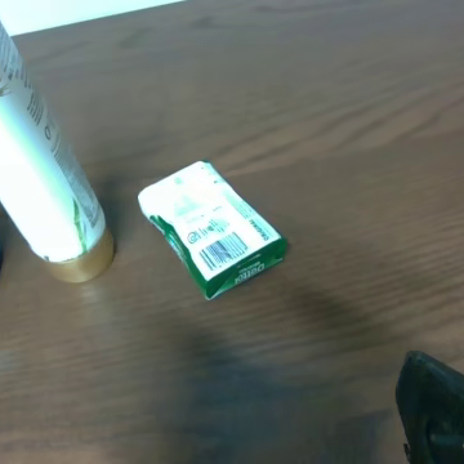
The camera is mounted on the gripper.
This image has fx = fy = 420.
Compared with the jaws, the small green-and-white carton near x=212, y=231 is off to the right.
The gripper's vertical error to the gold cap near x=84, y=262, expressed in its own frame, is 52 mm down.
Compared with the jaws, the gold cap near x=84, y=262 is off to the left.
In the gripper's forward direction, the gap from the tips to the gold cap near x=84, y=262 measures 152 mm.
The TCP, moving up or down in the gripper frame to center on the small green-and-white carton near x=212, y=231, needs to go 30 mm down.
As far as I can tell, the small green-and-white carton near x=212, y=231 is 243 mm from the camera.
